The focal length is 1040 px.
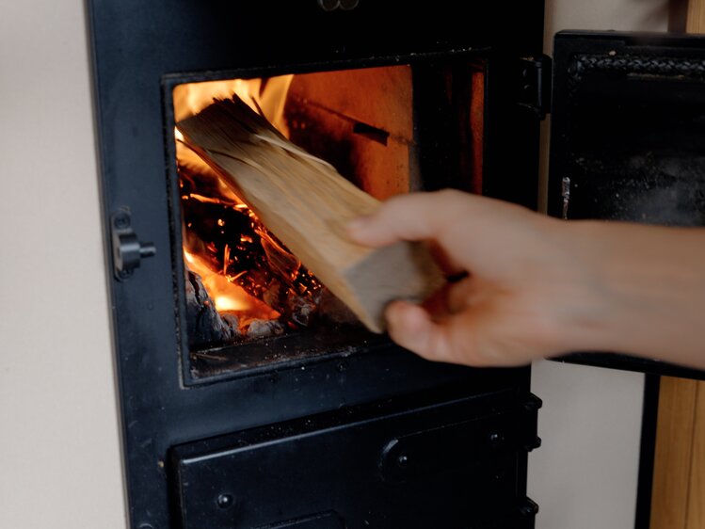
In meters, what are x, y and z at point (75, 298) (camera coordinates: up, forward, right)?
(-0.03, 1.03, -0.28)

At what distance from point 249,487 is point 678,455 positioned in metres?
0.68

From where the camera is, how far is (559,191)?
3.68 ft

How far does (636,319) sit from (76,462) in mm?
625

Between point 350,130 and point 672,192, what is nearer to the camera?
point 672,192

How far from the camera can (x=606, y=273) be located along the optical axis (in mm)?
749

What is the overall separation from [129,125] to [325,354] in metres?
0.32

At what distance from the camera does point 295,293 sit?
1232 mm

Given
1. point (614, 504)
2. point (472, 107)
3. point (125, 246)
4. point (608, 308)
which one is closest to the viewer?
point (608, 308)

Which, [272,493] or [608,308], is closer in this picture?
[608,308]

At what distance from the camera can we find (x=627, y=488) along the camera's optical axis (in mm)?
1483

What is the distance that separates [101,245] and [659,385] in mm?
801

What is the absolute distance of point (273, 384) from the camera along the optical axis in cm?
109

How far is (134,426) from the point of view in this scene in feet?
3.43

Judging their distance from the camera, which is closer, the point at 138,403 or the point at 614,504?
the point at 138,403

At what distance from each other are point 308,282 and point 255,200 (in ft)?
0.55

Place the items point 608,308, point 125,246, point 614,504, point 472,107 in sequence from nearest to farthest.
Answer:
1. point 608,308
2. point 125,246
3. point 472,107
4. point 614,504

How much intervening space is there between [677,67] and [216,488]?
63cm

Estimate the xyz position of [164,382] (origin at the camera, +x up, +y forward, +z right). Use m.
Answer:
(-0.12, 1.04, -0.19)

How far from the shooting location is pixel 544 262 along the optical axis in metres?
0.77

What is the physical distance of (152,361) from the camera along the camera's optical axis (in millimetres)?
1029

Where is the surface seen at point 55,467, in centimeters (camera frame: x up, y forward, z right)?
(-21, 108, -31)

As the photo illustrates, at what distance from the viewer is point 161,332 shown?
3.36ft
